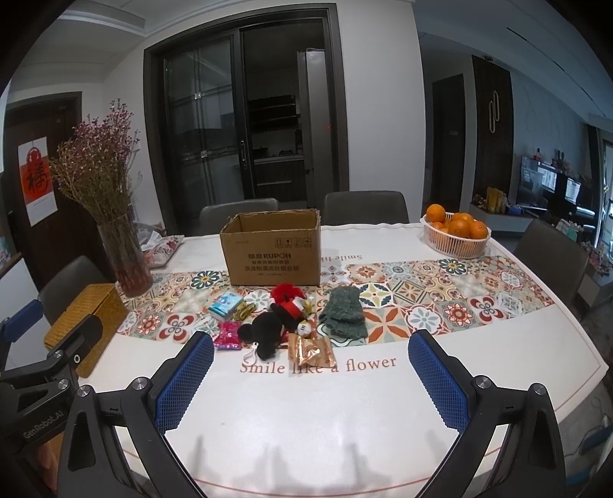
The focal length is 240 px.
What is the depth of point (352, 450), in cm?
24.6
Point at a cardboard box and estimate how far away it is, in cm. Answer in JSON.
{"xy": [271, 248], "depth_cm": 53.4}
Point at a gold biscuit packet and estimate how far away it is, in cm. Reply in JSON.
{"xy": [303, 350], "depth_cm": 37.9}
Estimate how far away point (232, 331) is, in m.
0.432
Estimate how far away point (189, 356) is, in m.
0.085
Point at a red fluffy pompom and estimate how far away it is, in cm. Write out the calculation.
Pixel: (284, 293)
Opposite edges: (271, 296), (300, 289)
Span in the image = √((300 − 271)² + (296 − 289)²) = 30 px
True span ≈ 6.2 cm
Depth = focal length × true span / span in the image = 240 × 6.2 / 30 = 49.6 cm
